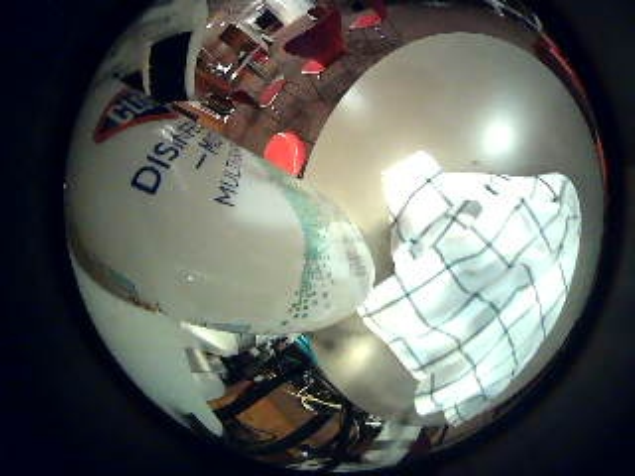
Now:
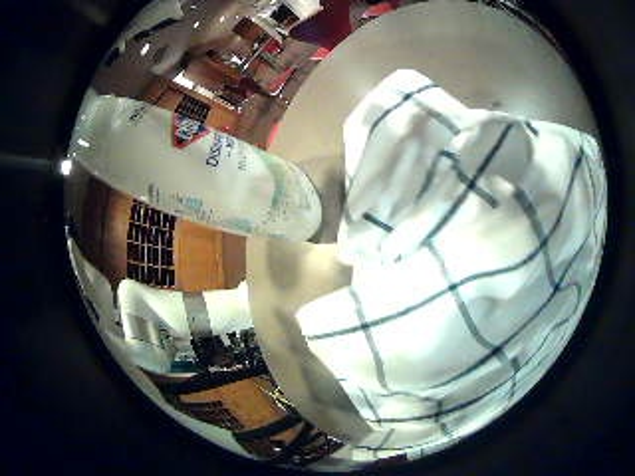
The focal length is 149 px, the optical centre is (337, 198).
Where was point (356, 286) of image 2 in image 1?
[399, 274]
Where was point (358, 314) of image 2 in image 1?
[402, 289]
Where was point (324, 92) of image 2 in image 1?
[351, 137]
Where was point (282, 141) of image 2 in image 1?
[317, 176]
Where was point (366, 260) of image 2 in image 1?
[404, 259]
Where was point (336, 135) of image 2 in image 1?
[369, 180]
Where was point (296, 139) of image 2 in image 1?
[333, 177]
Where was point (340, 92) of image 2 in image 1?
[366, 141]
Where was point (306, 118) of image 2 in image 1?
[338, 159]
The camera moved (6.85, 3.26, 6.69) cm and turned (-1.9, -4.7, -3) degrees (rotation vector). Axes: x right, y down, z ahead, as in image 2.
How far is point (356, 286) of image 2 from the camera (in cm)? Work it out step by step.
Same point in image 1: (399, 274)
Lens distortion: too large to triangulate
Estimated depth ≈ 8.4 cm
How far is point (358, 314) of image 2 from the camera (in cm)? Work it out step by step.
Same point in image 1: (402, 289)
Lens distortion: too large to triangulate
Estimated depth ≈ 7.6 cm
